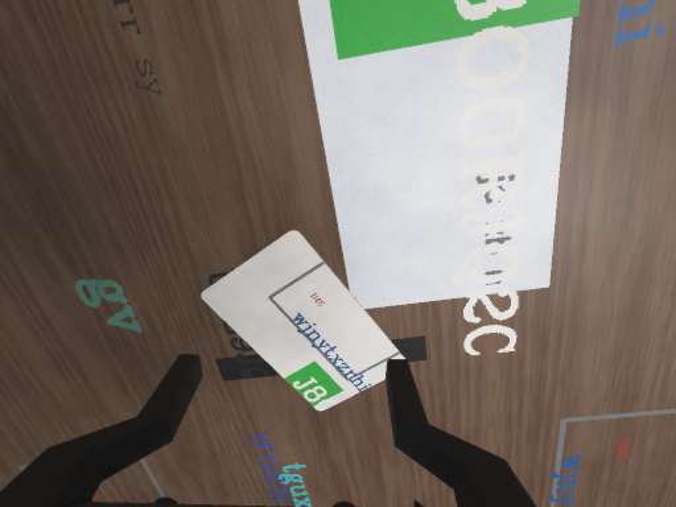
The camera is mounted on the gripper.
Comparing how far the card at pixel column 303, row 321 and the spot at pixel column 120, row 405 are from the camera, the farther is the spot at pixel column 120, row 405.
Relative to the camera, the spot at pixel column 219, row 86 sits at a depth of one hundred thirty-two millimetres.
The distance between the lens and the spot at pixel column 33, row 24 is one hundred twenty-five millimetres.
